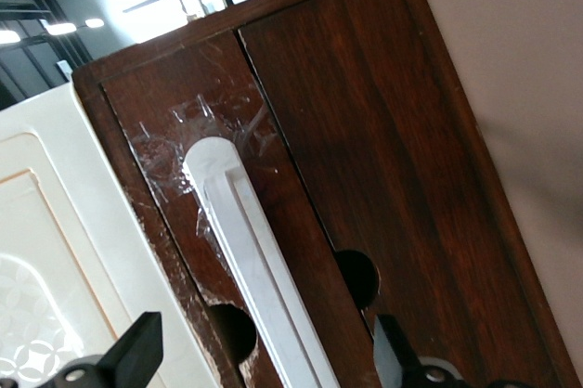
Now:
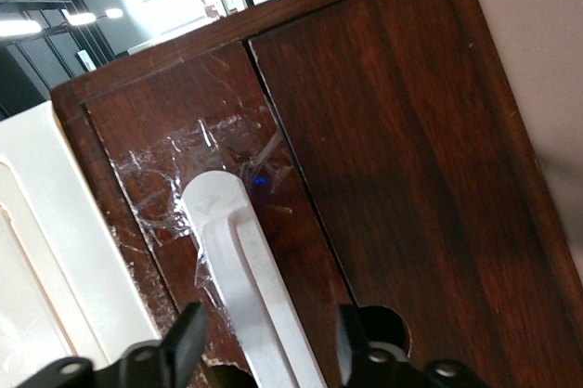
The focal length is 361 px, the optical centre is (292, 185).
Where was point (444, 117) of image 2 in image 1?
[400, 91]
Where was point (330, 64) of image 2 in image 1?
[305, 49]
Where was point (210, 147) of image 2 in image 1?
[207, 118]
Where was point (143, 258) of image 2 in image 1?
[152, 213]
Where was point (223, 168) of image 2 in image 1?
[219, 135]
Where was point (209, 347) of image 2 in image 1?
[209, 288]
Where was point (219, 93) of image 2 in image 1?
[214, 73]
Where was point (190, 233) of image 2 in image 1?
[192, 190]
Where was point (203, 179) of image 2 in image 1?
[202, 144]
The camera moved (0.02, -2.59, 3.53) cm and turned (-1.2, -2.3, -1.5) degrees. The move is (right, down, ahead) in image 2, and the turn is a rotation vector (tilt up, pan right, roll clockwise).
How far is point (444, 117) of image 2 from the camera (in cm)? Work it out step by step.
In image 1: (400, 91)
Lens distortion: small
With the camera's turn undone = (400, 91) rotated by (1.2, 2.3, 1.5) degrees = (419, 85)
Disparity in y = 85 − 117 = -32 px
Pixels from centre = 85 − 185 = -100 px
Depth = (focal length × move down − pixels from centre × move ahead) ÷ disparity = (361 × (-2.59) − (-100) × 3.53) ÷ (-32) = (-934.99 − (-353)) ÷ (-32) = -581.99 ÷ (-32) = 18.2 cm
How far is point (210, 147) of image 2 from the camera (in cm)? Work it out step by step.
In image 1: (207, 118)
Lens distortion: small
With the camera's turn undone = (207, 118) rotated by (1.2, 2.3, 1.5) degrees = (224, 109)
Disparity in y = 109 − 147 = -38 px
Pixels from centre = 109 − 185 = -76 px
Depth = (focal length × move down − pixels from centre × move ahead) ÷ disparity = (361 × (-2.59) − (-76) × 3.53) ÷ (-38) = (-934.99 − (-268.28)) ÷ (-38) = -666.71 ÷ (-38) = 17.5 cm
